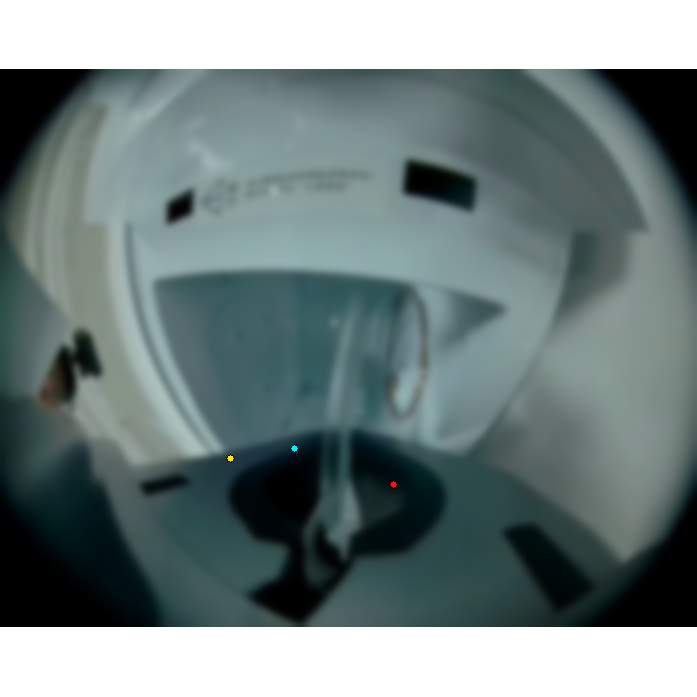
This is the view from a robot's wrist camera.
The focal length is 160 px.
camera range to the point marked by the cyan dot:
0.057 m
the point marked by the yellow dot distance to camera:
0.043 m
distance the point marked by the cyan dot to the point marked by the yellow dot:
0.024 m
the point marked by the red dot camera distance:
0.052 m
